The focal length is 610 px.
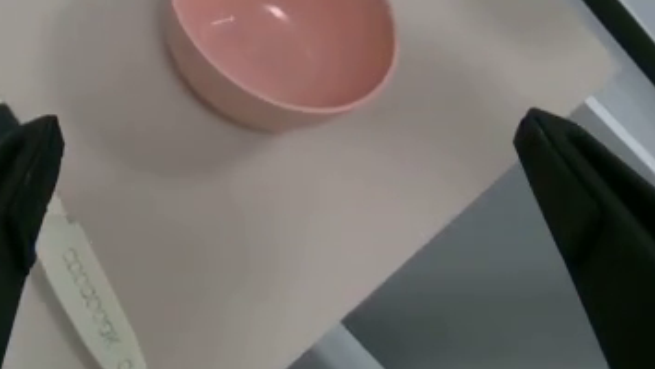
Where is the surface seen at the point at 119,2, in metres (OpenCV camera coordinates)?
(-0.139, -0.121, 0.387)

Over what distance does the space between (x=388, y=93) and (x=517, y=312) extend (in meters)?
0.499

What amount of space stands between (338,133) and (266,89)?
0.062m

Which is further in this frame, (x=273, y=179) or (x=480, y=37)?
(x=480, y=37)

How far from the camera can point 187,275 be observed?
0.337m

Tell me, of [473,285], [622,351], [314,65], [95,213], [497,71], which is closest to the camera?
[622,351]

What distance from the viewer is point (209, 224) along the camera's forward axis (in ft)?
1.170

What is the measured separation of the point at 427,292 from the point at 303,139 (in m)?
0.582

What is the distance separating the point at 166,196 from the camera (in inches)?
13.77

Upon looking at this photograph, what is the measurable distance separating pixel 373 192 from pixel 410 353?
2.339ft

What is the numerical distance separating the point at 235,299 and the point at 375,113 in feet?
0.607

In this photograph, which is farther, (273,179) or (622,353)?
(273,179)

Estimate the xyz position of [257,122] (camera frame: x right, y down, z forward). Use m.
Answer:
(-0.043, -0.037, 0.358)

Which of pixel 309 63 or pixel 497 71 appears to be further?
pixel 497 71

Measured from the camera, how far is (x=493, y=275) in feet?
2.754

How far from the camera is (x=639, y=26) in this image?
1759 mm

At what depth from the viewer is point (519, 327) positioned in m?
0.874

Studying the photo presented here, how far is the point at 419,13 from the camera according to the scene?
1.746 feet

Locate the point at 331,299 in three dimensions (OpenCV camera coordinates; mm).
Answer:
(1, 71, 378)

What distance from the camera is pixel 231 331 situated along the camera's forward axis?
13.32 inches

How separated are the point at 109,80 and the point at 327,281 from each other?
18.4 cm

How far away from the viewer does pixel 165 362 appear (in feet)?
1.028

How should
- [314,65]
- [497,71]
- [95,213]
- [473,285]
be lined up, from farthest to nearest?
[473,285], [497,71], [314,65], [95,213]
